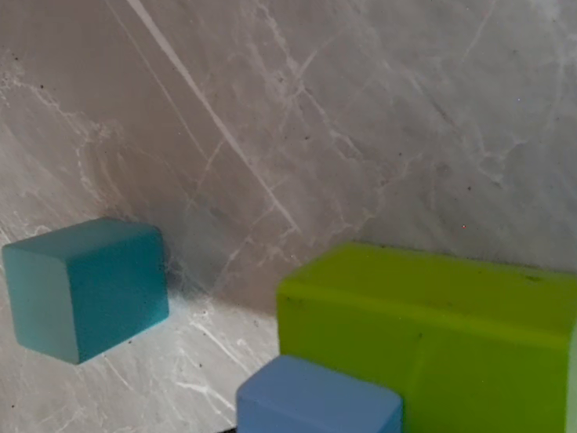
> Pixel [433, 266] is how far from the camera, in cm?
About 11 centimeters.
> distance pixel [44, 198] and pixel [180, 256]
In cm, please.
About 7 centimeters.
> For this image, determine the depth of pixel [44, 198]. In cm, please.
About 22 centimeters.
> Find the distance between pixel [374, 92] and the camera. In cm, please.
About 12 centimeters.
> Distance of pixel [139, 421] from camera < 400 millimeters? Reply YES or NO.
YES.
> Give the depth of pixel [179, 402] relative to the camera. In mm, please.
About 196 millimeters.
